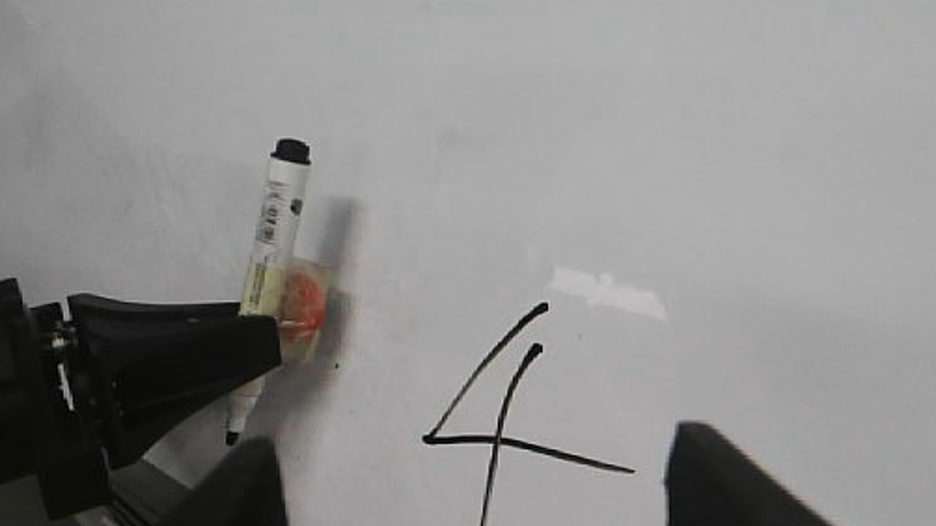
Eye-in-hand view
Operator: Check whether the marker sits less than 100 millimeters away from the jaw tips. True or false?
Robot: false
